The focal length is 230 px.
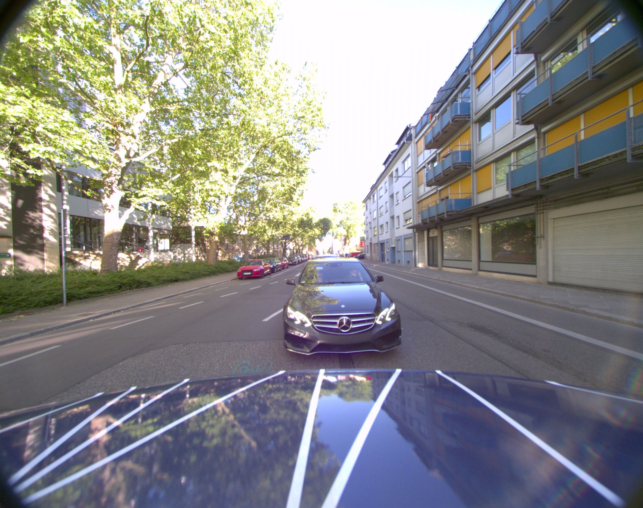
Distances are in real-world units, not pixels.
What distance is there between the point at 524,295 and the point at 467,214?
579cm

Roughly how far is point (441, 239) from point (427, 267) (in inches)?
121

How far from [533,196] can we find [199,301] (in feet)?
44.4

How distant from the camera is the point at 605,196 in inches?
273

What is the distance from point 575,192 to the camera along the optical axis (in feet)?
25.5

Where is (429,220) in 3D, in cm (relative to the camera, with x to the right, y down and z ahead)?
(738, -250, 1557)

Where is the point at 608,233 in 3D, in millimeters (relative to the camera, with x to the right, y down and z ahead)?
(8808, -701, 6952)

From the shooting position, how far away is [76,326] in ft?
20.0

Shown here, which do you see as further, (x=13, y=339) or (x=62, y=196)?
(x=62, y=196)

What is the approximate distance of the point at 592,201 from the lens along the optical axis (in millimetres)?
7355

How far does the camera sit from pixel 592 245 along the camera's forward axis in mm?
7389

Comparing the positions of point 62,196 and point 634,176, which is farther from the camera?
point 62,196

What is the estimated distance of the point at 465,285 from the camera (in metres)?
10.7

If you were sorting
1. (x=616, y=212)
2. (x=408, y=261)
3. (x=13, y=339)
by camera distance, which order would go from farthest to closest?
(x=408, y=261) → (x=616, y=212) → (x=13, y=339)

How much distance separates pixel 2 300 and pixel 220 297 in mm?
5734

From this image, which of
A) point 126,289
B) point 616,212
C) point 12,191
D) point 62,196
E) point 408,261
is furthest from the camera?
point 408,261

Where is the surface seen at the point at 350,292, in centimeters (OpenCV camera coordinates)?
(51, 67, 420)

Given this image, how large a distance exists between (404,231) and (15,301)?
25.6 metres

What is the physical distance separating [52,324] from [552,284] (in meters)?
16.5

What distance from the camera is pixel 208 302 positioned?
859cm

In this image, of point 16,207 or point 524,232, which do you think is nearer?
point 16,207

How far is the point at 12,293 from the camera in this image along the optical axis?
6.77 m

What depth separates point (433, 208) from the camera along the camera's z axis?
591 inches
